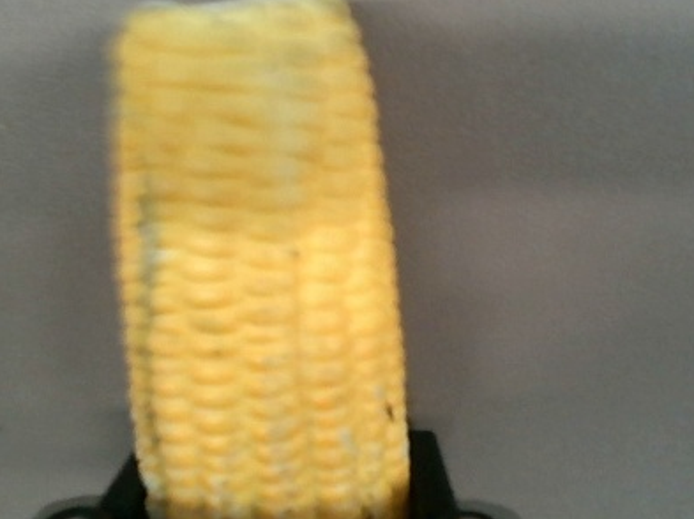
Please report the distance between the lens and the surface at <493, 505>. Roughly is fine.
16cm

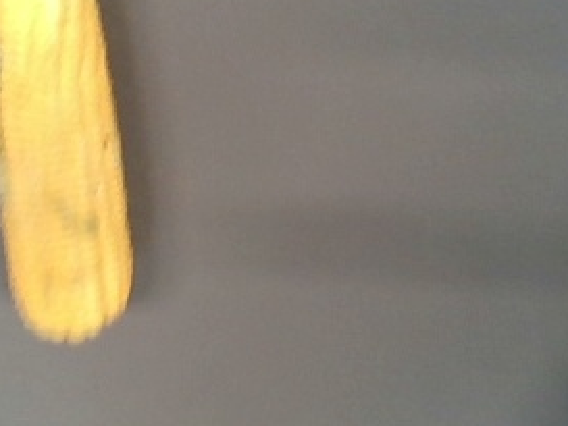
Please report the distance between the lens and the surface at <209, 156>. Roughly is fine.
35cm

